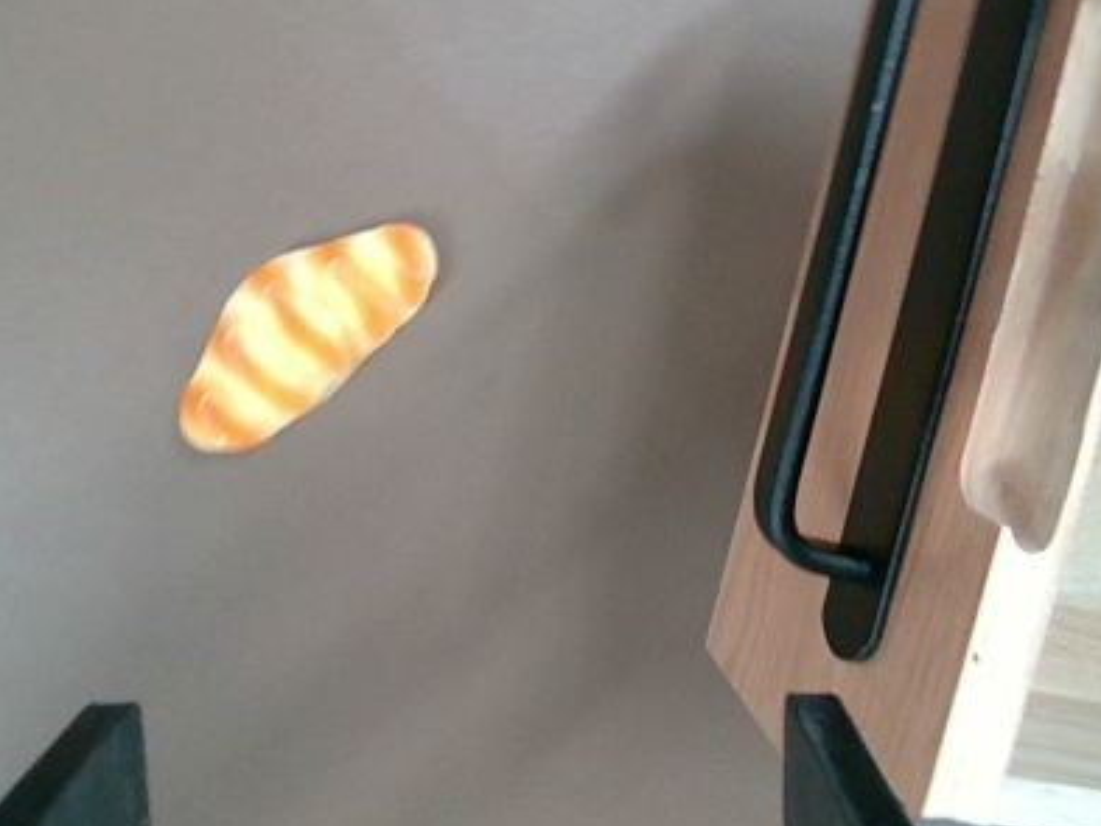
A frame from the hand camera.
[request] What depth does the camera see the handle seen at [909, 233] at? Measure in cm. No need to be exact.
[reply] around 29 cm
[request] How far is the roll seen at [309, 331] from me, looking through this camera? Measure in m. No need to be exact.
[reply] around 0.48 m
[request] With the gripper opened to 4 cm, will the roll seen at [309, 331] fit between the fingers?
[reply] no
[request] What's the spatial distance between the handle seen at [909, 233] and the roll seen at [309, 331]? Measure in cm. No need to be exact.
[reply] around 27 cm
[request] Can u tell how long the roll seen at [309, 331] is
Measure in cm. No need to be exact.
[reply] around 14 cm
